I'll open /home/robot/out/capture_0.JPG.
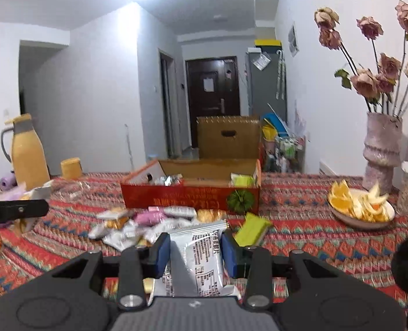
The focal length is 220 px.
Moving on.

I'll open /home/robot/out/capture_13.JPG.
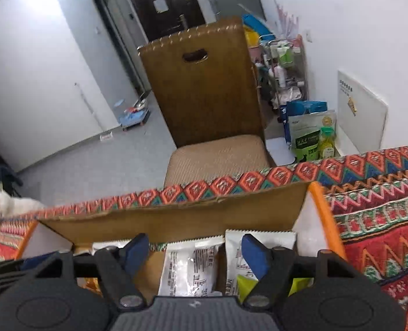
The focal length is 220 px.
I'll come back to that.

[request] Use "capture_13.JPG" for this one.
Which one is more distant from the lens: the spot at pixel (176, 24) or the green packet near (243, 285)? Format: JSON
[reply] {"estimate": "spot at pixel (176, 24)"}
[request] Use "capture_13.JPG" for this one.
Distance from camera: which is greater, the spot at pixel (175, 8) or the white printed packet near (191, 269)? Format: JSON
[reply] {"estimate": "spot at pixel (175, 8)"}
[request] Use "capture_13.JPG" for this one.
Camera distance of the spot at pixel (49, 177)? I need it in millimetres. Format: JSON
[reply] {"estimate_mm": 2335}
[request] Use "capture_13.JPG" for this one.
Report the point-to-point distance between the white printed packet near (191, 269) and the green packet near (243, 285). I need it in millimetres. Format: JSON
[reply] {"estimate_mm": 55}
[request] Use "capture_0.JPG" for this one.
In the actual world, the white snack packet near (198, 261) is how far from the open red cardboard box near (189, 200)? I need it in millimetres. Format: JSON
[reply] {"estimate_mm": 344}
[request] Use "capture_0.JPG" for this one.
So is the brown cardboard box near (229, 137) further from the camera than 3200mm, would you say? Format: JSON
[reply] {"estimate": false}
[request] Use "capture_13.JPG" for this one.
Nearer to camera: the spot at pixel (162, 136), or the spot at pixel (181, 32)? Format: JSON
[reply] {"estimate": "spot at pixel (181, 32)"}
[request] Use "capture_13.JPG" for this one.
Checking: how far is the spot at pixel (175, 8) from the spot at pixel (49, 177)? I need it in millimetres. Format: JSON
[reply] {"estimate_mm": 3585}
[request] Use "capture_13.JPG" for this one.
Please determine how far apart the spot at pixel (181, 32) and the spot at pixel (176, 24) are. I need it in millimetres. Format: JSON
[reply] {"estimate_mm": 3600}
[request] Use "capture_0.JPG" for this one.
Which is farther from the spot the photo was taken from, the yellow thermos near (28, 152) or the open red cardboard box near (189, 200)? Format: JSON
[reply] {"estimate": "yellow thermos"}
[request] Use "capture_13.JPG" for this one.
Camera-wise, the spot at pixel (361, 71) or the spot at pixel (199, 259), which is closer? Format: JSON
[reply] {"estimate": "spot at pixel (199, 259)"}
